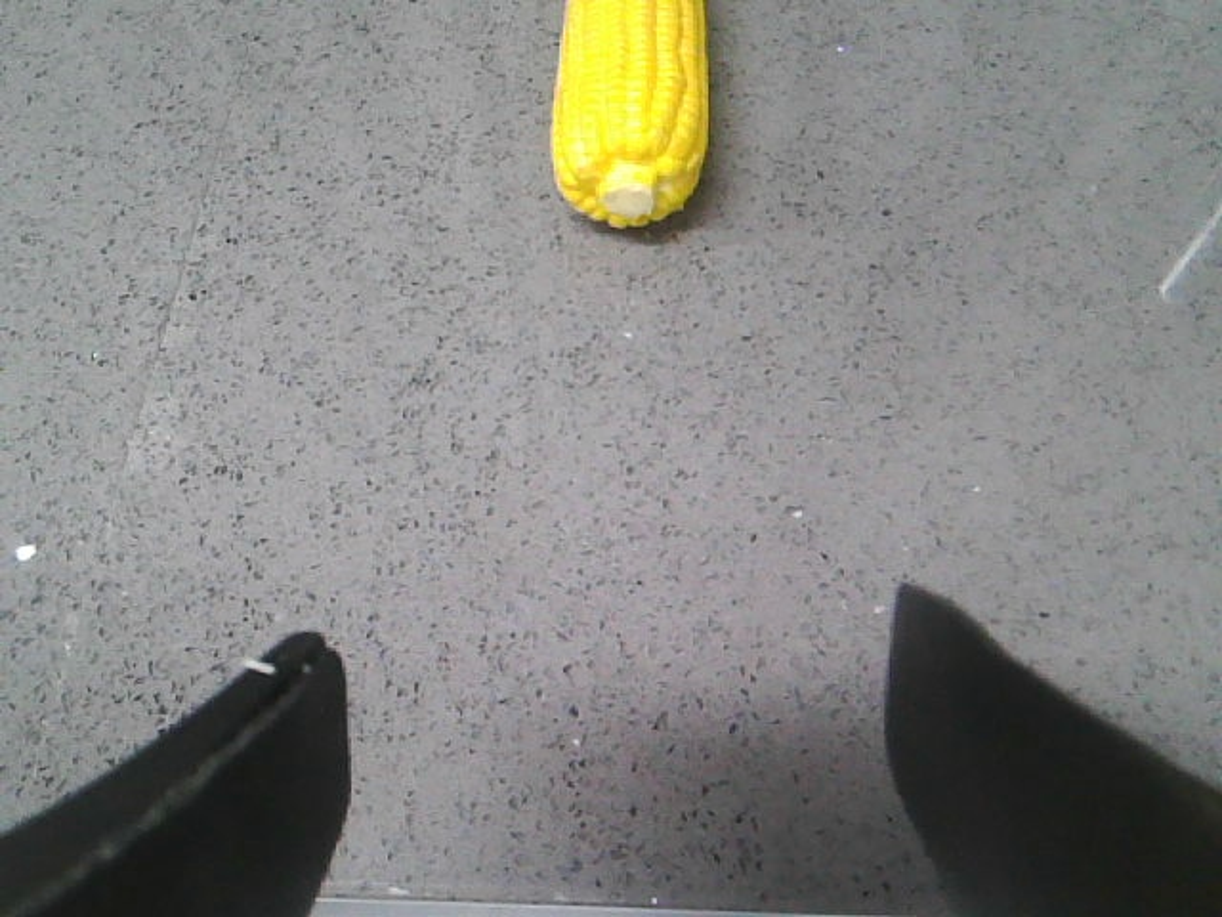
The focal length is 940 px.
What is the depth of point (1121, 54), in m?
0.363
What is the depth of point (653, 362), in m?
0.298
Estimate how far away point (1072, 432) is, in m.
0.285
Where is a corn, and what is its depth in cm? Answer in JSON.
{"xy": [631, 106], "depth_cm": 28.9}
